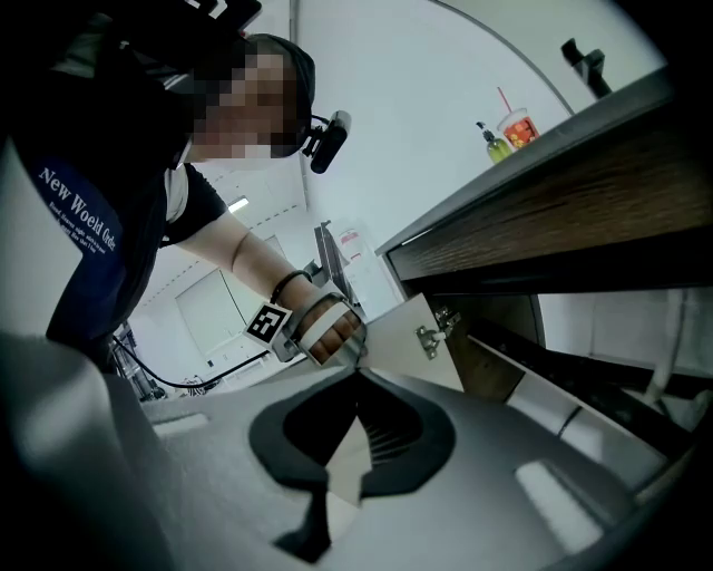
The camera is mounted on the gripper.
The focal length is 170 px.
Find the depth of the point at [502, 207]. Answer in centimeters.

8.4

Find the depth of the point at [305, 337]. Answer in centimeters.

20.1

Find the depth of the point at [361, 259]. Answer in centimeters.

159.6

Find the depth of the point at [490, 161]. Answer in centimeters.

39.2

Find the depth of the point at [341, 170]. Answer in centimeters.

138.7

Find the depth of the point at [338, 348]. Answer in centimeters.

20.6

